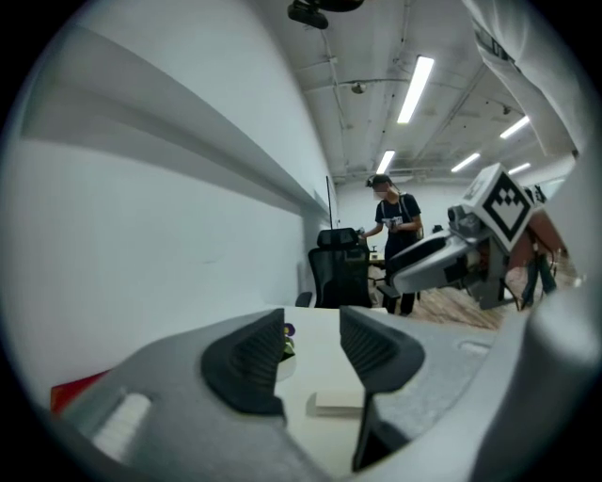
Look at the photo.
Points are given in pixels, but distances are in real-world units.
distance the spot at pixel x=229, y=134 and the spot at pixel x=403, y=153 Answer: approximately 444.8 cm
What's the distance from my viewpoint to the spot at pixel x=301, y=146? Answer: approximately 108.0 cm
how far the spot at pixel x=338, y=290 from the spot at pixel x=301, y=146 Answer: approximately 125.2 cm
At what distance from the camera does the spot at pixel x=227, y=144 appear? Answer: approximately 43.9 cm
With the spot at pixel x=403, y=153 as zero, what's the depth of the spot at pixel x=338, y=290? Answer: approximately -194.3 cm
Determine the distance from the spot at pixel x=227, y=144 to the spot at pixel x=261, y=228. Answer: approximately 44.8 cm
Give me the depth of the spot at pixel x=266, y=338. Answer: approximately 6.9 cm
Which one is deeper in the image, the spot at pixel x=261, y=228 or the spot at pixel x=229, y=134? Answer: the spot at pixel x=261, y=228
